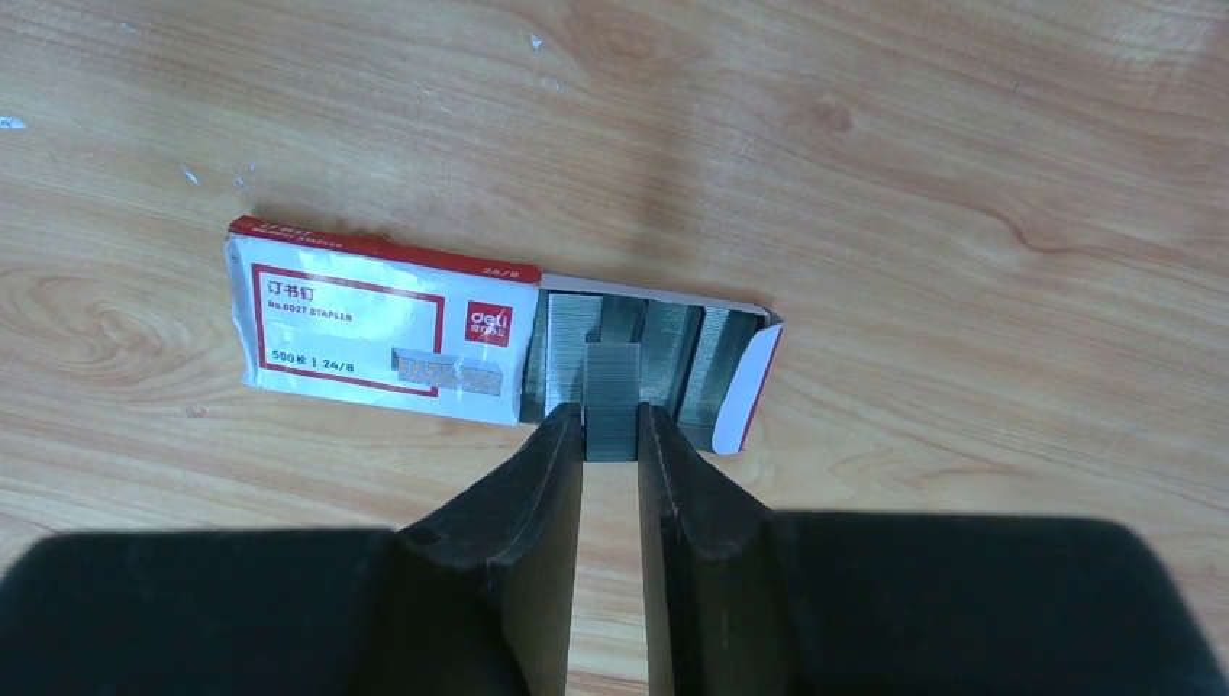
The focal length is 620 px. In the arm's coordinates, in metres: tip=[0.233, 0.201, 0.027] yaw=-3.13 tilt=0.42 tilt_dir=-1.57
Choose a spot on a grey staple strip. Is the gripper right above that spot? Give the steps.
Grey staple strip: at (612, 358)
Where the gripper would land: (583, 419)
Gap right in the picture ≈ 0.007 m
Gap up in the picture ≈ 0.014 m
Picture right, in the arm's axes = (cos(yaw), sin(yaw)) = (cos(-3.13), sin(-3.13)) = (-1.000, -0.012)
Picture up, in the arm's axes = (-sin(yaw), cos(yaw)) = (0.012, -1.000)
Move = gap right × picture right + gap up × picture up = 0.007 × (-1.000, -0.012) + 0.014 × (0.012, -1.000) = (-0.007, -0.014) m
Target = tip + move = (0.233, 0.201) + (-0.007, -0.014) = (0.226, 0.187) m
Length of the move = √((-0.007)² + (-0.014)²) = 0.016 m
Lined up (within 0.02 m)? 0.016 < 0.02, so yes
